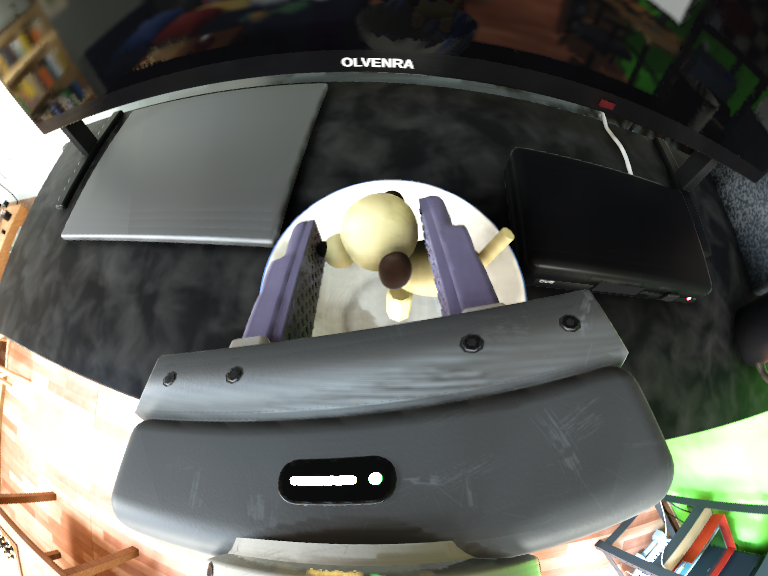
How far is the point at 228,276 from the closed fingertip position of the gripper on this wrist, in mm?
162

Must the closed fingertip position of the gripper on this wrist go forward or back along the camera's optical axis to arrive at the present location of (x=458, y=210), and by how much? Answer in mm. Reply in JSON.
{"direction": "forward", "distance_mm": 52}

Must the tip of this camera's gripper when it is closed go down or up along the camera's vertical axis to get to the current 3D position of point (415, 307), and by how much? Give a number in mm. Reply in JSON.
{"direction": "down", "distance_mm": 42}

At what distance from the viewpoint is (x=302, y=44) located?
0.664 ft

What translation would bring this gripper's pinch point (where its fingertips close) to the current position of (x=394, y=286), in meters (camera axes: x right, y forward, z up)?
(0.011, -0.015, -0.028)

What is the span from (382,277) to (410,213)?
2.8cm

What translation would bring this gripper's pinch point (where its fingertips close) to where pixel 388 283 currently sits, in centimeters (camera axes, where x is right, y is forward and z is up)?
(0.8, -1.7, -2.7)

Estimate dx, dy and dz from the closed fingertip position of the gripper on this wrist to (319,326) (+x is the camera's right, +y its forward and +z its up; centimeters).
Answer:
(-3.6, 6.5, -5.4)

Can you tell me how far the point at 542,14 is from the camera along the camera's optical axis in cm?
15.4

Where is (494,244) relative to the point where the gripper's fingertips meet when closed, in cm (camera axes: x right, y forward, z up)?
(5.7, -0.6, -0.9)

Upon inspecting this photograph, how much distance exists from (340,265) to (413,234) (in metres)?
0.03

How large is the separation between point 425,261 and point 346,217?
1.64 inches

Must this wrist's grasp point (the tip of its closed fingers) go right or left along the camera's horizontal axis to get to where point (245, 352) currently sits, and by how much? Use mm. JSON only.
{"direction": "left", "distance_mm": 25}

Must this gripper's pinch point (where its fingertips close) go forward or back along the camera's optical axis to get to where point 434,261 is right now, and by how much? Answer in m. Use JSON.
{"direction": "back", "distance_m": 0.039}

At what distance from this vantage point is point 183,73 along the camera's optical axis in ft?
0.71

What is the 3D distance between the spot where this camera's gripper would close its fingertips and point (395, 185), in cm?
6.6

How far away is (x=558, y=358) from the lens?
0.174 ft

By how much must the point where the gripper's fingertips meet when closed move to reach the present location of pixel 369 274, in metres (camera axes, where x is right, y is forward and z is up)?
(-0.004, 0.089, -0.019)

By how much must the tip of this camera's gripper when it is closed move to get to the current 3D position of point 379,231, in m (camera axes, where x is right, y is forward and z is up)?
(0.005, -0.027, -0.007)

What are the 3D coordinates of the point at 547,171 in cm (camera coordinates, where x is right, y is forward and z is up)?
(13.5, 23.8, 9.7)
